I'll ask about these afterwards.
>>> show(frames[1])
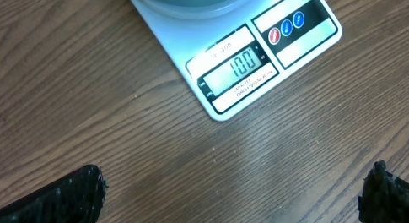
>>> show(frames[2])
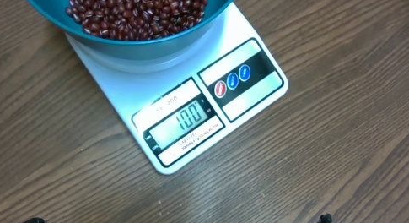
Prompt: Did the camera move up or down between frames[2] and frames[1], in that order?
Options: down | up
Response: down

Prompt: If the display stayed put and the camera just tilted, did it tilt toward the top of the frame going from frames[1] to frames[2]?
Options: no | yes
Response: yes

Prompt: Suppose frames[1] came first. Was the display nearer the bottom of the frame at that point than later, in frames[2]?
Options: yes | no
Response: no

